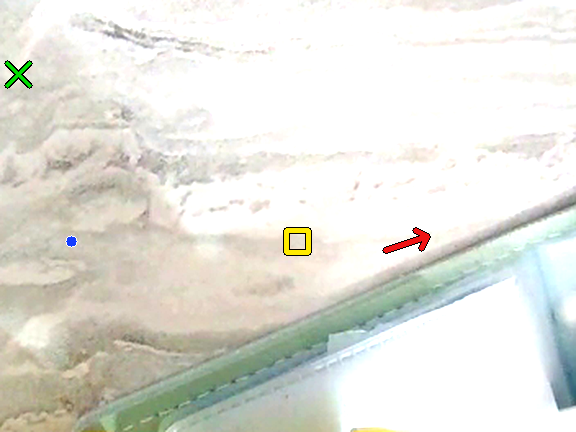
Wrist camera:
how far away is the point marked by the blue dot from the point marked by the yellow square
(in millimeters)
32 mm
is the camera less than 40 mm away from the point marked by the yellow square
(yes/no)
no
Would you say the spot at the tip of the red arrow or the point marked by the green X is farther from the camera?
the spot at the tip of the red arrow
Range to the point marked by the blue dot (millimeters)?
86 mm
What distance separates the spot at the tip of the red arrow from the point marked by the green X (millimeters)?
64 mm
